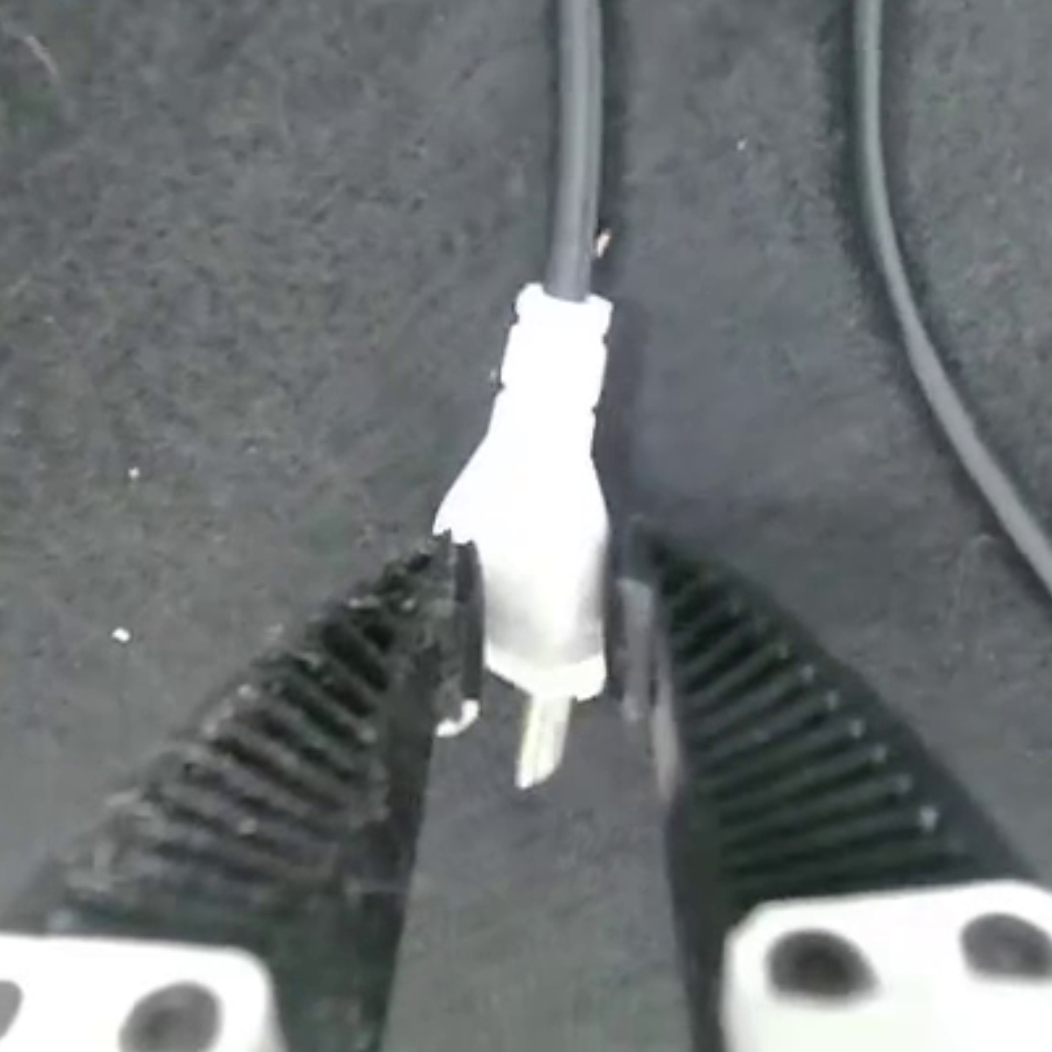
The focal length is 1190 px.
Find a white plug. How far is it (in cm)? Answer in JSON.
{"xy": [528, 505], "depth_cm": 12.1}
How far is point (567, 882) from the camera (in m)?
0.156
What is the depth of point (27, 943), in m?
0.077
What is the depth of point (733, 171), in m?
0.113
